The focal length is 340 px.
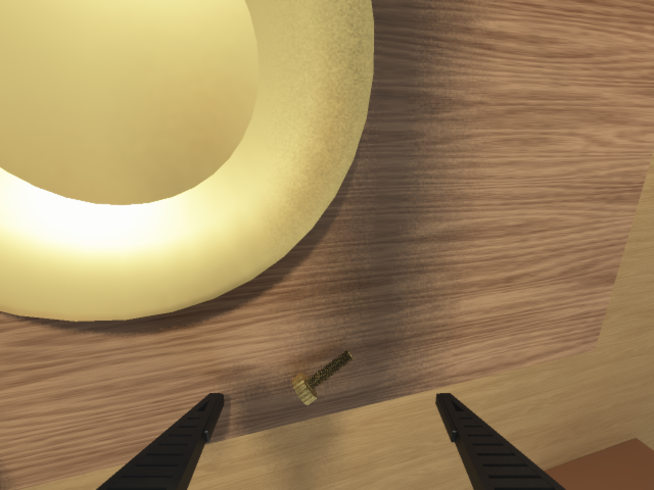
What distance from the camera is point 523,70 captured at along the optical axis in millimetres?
156

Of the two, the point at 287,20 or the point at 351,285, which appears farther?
the point at 351,285

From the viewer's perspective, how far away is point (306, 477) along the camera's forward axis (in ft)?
3.456

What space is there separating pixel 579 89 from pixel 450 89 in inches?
2.97

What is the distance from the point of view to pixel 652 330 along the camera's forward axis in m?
1.372

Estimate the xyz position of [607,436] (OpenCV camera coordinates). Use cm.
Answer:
(127.2, 86.9, 153.1)

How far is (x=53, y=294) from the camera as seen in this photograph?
11.1 cm

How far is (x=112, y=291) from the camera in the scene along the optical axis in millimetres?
117

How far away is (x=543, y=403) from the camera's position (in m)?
1.306

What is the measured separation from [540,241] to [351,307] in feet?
0.383

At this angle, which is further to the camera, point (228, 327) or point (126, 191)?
point (228, 327)

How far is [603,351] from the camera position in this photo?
4.322 feet

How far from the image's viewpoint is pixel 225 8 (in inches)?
4.42

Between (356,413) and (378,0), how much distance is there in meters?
1.094

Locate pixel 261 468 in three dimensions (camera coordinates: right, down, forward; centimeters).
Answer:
(-19.3, 65.4, 98.9)

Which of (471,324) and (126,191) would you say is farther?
(471,324)

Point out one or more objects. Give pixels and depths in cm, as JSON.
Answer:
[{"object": "plate", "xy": [169, 145], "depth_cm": 12.0}, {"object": "bolt", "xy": [309, 385], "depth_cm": 16.4}]

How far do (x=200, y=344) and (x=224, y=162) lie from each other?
3.20 inches
